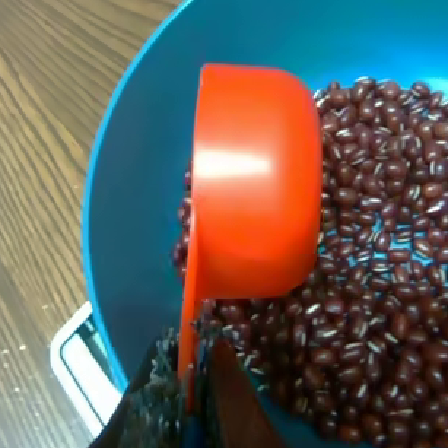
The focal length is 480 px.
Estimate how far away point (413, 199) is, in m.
0.158
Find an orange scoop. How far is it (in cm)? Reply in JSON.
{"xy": [256, 130], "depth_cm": 10.3}
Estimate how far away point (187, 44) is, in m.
0.154
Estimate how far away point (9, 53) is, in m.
0.315
